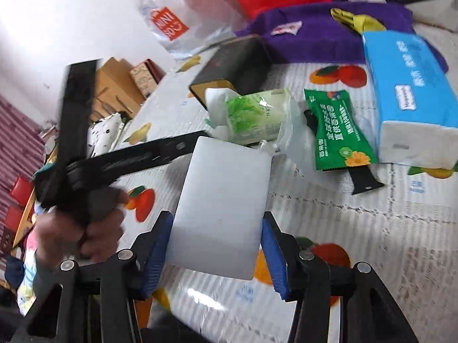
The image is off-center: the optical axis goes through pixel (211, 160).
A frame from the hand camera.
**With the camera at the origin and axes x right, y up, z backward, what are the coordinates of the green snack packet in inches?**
(4.5, 1.2, -6.6)

